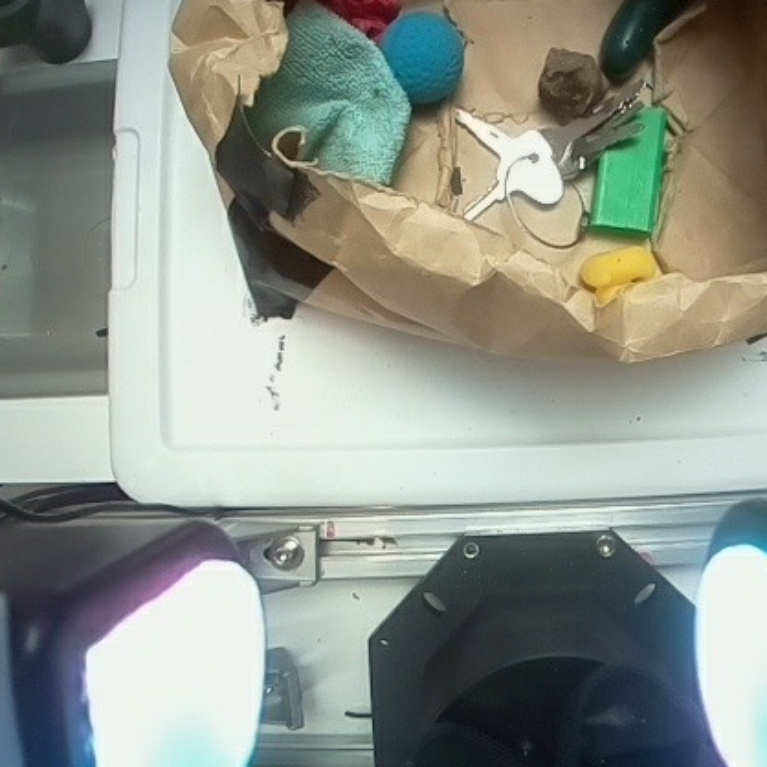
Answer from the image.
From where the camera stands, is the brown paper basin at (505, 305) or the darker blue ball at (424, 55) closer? brown paper basin
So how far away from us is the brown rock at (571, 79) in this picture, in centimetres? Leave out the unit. 27.4
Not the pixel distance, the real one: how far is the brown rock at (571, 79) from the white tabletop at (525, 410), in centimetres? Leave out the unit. 15.4
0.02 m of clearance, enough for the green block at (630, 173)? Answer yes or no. no
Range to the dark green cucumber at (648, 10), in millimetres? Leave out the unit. 281
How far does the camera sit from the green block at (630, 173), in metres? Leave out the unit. 0.284
